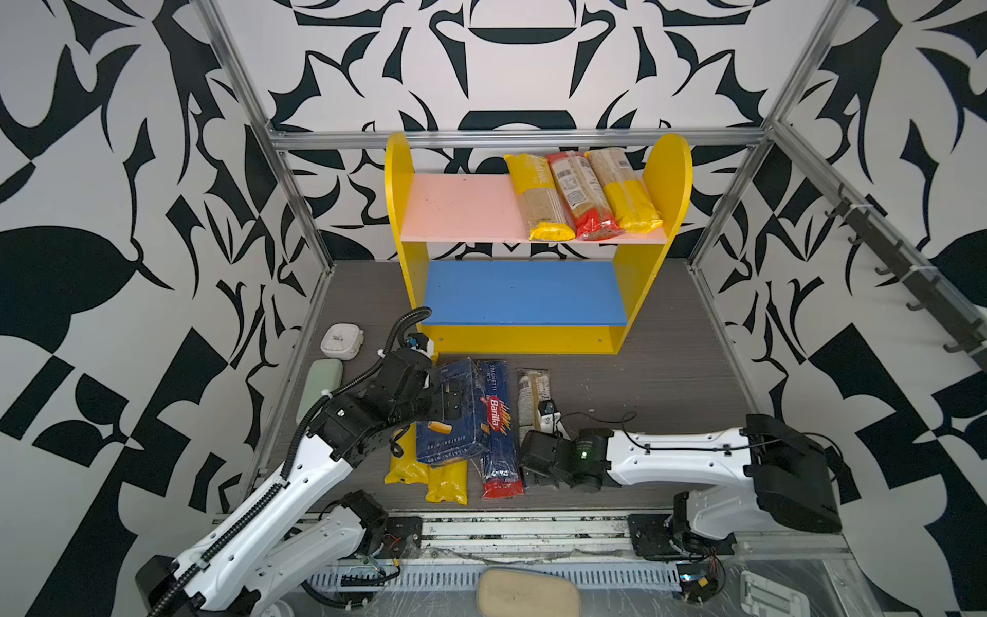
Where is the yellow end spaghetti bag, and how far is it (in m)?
(634, 206), 0.719 m
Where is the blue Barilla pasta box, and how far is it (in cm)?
(455, 440), 77.0 cm
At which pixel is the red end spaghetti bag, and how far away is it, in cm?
(584, 196), 72.9 cm
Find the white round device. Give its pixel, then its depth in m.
(340, 341), 1.001 m
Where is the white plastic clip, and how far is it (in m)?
(760, 596), 0.677 m
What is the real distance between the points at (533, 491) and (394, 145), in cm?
71.6
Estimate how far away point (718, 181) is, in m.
1.05
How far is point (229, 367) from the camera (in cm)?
83.7
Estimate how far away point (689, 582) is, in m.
0.72
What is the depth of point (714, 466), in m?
0.46
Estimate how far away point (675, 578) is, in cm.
71.6
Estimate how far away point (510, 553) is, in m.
0.74
